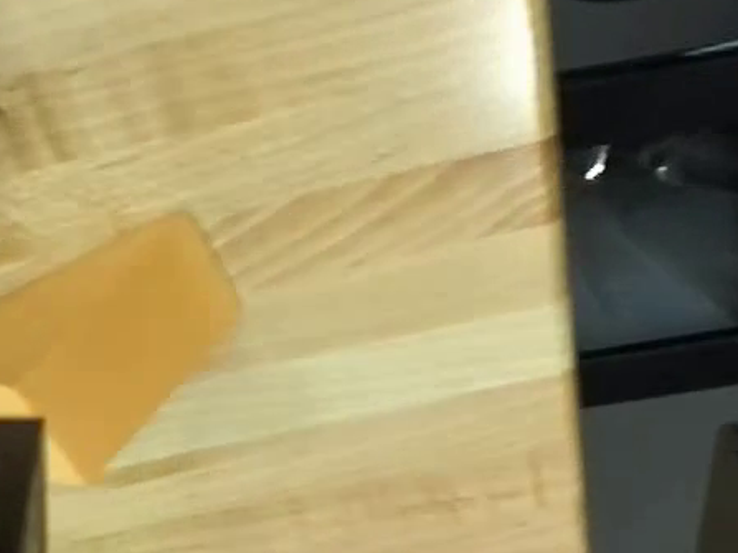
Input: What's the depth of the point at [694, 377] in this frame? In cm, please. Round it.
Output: 100 cm
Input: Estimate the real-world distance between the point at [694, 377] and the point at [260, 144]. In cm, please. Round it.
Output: 74 cm
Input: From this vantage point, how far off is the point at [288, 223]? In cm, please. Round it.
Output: 34 cm
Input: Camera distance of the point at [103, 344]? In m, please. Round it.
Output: 0.31 m
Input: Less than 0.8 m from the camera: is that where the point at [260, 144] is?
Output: yes
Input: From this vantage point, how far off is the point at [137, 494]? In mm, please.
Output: 378 mm
